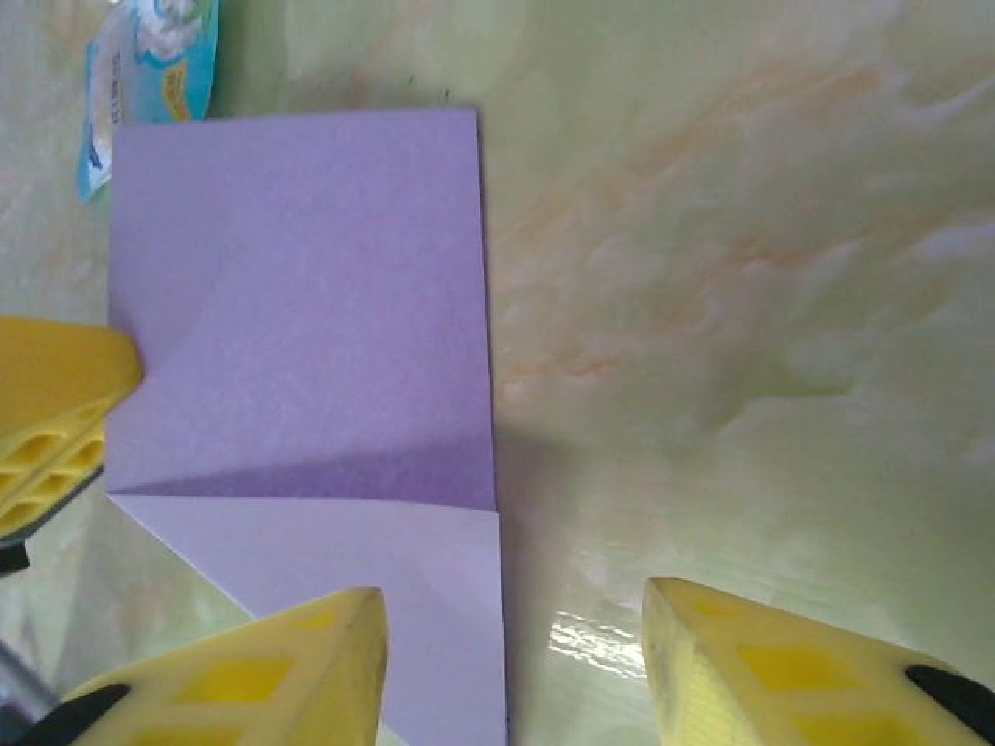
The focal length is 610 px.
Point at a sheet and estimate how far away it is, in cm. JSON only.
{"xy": [313, 313], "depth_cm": 16.1}
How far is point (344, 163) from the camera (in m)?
0.17
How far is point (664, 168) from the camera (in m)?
0.14
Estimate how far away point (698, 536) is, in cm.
13.2
